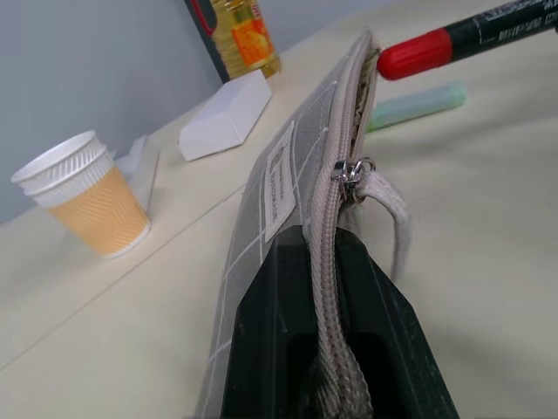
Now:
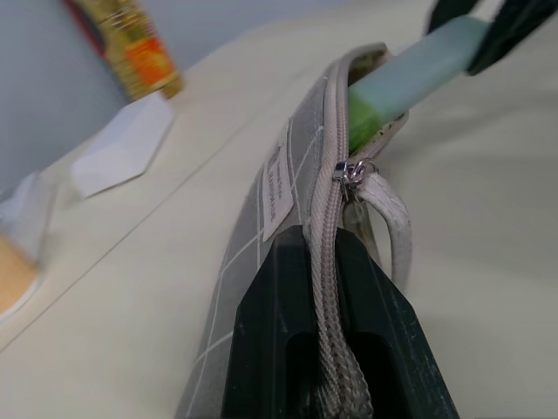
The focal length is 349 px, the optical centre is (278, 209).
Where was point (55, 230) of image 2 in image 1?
[160, 187]
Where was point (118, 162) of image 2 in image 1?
[220, 132]
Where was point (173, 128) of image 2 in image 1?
[270, 106]
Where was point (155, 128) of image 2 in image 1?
[254, 104]
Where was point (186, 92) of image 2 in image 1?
[282, 74]
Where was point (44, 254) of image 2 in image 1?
[151, 206]
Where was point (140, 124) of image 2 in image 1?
[243, 98]
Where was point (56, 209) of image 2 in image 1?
[161, 169]
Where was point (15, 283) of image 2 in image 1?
[131, 225]
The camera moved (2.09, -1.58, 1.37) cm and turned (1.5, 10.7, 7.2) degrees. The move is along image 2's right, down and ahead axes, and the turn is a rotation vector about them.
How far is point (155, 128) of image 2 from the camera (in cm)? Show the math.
Same point in image 1: (254, 104)
Lens distortion: small
With the camera's turn undone = (254, 104) rotated by (-1.5, -10.7, -7.2) degrees = (175, 119)
Parallax in x = 175 - 155 = 20 px
Pixels from centre = 175 - 278 = -103 px
Depth = (focal length * move right - pixels from centre * move ahead) / parallax = (349 * 2.09 - (-103) * 1.37) / 20 = (729.41 - (-141.11)) / 20 = 870.52 / 20 = 43.5 cm
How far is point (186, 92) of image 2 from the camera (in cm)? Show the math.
Same point in image 1: (282, 74)
Lens distortion: small
With the camera's turn undone = (282, 74) rotated by (-1.5, -10.7, -7.2) degrees = (200, 87)
Parallax in x = 200 - 186 = 14 px
Pixels from centre = 200 - 278 = -78 px
Depth = (focal length * move right - pixels from centre * move ahead) / parallax = (349 * 2.09 - (-78) * 1.37) / 14 = (729.41 - (-106.86)) / 14 = 836.27 / 14 = 59.7 cm
